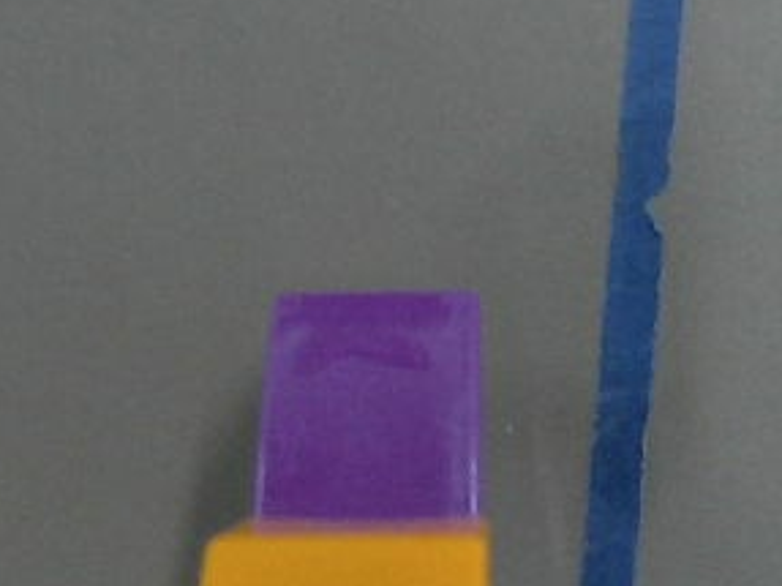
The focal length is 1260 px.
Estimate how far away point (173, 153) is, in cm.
23.0
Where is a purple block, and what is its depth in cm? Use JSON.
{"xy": [374, 418], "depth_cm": 19.3}
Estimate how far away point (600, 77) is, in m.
0.231
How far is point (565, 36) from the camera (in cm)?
23.2
